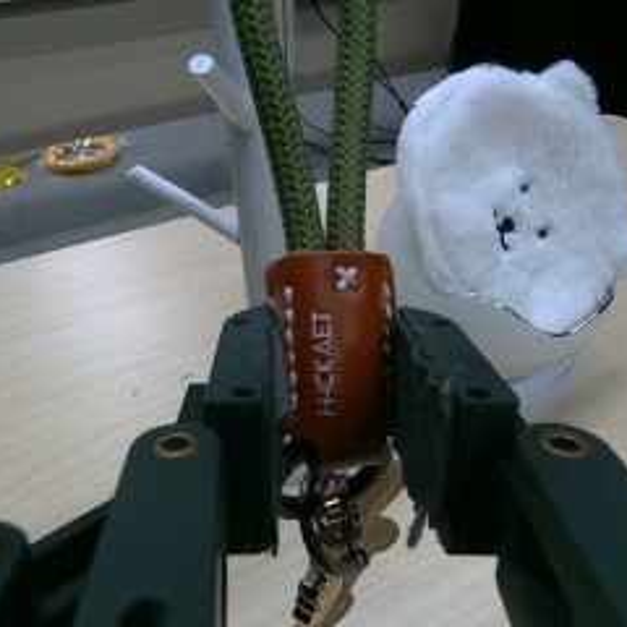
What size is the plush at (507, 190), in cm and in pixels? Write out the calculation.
Actual span ≈ 14.3 cm
Endpoints: (464, 71), (559, 333)
Span in pixels = √((559 - 464)² + (333 - 71)²) = 279 px
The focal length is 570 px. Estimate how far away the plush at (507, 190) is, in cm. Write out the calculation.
Distance = focal length · actual span / span in pixels = 570 · 14.3 / 279 = 29.2 cm
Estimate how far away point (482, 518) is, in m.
0.079
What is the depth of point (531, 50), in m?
1.312
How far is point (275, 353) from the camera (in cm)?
9.3
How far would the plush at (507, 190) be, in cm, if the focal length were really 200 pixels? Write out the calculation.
Distance = focal length · actual span / span in pixels = 200 · 14.3 / 279 = 10.3 cm
